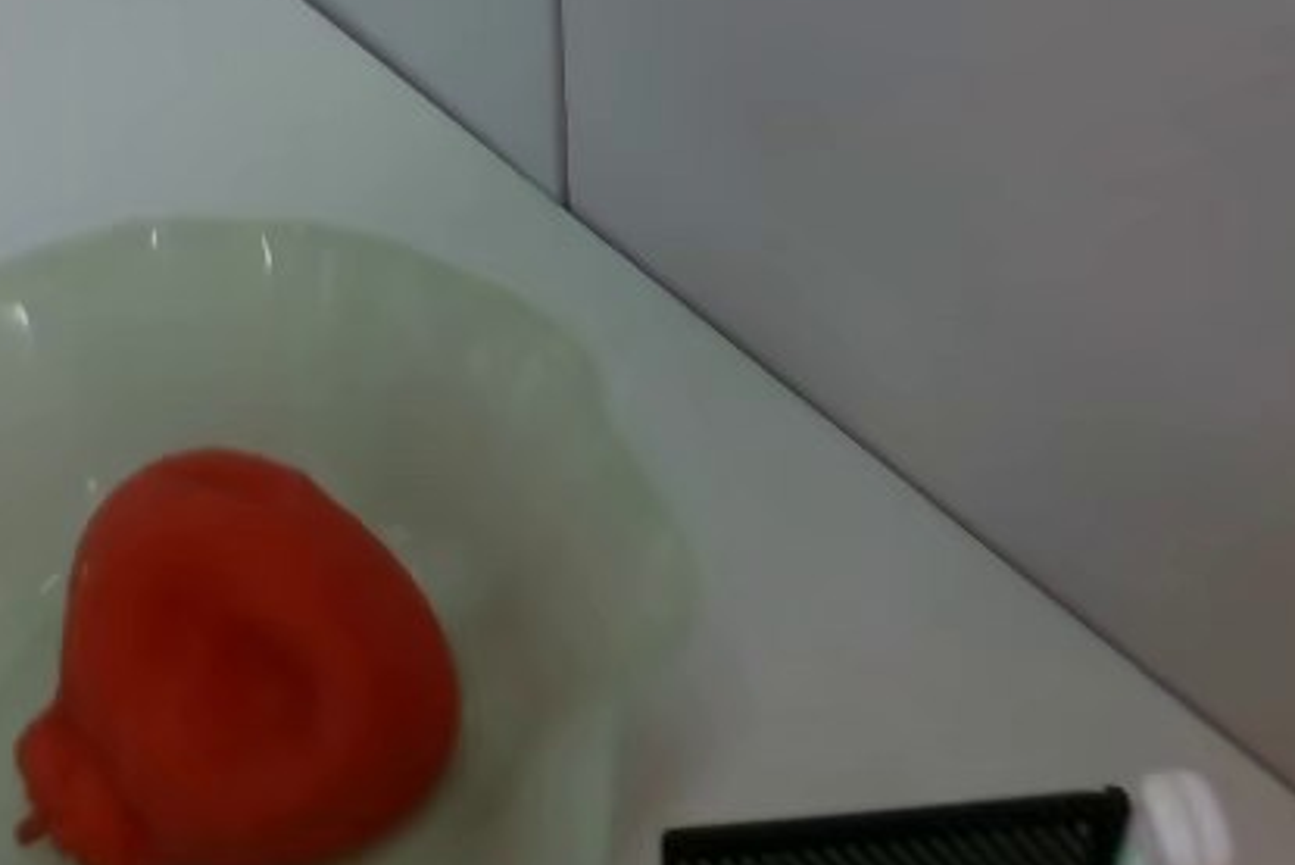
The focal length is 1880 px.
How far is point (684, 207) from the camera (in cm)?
49.3
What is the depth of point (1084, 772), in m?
0.410
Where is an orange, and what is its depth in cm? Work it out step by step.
Position in the image: (235, 713)
Endpoints: (62, 632), (453, 752)
Apparent size = √((453 - 62)² + (752 - 632)²) = 409 px
Actual size ≈ 8.4 cm
Depth = focal length · actual size / apparent size = 1880 · 8.4 / 409 = 38.6 cm
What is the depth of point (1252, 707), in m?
0.402
